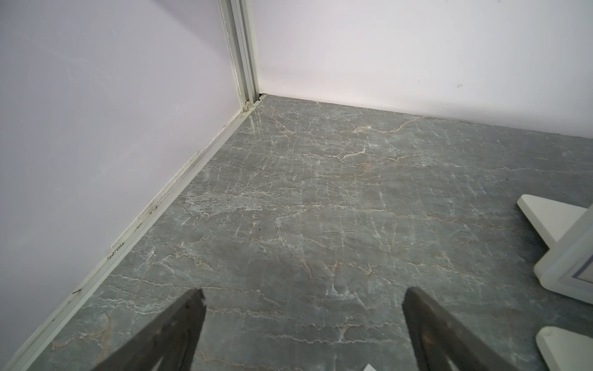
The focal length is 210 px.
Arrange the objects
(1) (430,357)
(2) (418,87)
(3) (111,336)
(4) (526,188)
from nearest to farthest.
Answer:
(1) (430,357)
(3) (111,336)
(4) (526,188)
(2) (418,87)

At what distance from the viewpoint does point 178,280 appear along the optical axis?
7.57 inches

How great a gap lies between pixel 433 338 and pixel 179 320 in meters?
0.09

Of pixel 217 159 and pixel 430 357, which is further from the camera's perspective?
pixel 217 159

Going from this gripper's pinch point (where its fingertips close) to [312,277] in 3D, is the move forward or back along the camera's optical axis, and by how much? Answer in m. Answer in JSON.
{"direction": "forward", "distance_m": 0.096}

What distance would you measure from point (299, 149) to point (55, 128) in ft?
0.85

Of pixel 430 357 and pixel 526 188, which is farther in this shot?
pixel 526 188

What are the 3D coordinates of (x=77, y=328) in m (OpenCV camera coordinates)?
(-0.181, 0.111, 0.169)

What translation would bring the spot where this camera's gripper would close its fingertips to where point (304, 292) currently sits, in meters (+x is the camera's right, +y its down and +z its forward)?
(0.005, 0.039, 0.088)

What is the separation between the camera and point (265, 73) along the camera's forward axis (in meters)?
0.45

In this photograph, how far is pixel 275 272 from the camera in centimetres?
19.5

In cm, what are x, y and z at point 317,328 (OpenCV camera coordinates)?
(1.5, 10.8, 16.5)

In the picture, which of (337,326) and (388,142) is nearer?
(337,326)

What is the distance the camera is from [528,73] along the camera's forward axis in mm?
323

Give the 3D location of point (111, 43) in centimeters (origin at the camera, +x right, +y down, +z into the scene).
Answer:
(-20.3, -14.1, 22.5)

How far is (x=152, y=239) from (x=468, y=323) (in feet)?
0.98

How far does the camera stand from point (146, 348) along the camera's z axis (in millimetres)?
63

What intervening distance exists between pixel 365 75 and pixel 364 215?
0.28 m

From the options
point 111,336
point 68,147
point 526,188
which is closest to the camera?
point 111,336

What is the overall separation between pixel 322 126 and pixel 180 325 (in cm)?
32.1

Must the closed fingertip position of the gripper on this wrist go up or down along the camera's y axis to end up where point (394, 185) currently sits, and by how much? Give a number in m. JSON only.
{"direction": "up", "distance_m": 0.047}

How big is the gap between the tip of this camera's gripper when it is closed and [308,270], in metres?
0.10

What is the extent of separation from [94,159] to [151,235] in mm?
101

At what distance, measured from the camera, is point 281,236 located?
0.22 m

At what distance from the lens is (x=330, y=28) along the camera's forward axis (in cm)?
36.8

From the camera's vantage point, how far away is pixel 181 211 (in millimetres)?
244

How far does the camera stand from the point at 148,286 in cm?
19.0
